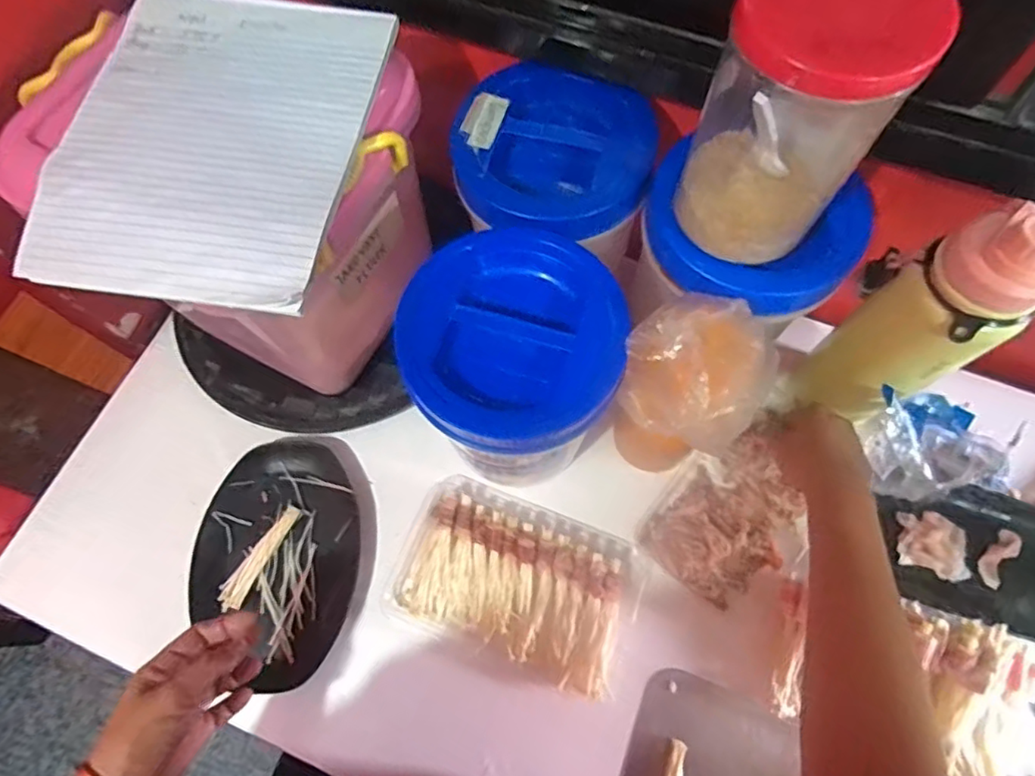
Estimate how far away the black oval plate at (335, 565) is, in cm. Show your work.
Edge pixels: (285, 437), (284, 692)
Real size ≈ 24.6 cm
Size in the image = √((285 - 284)² + (692 - 437)²) = 255 px
Focal length ≈ 590 px
Distance from the camera = focal length · real size / size in the image = 590 · 24.6 / 255 = 56.9 cm
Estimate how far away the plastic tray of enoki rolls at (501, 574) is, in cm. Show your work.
Edge pixels: (415, 525), (633, 615)
Real size ≈ 22.4 cm
Size in the image = √((633 - 415)² + (615 - 525)²) = 236 px
Distance from the camera = focal length · real size / size in the image = 590 · 22.4 / 236 = 56.0 cm
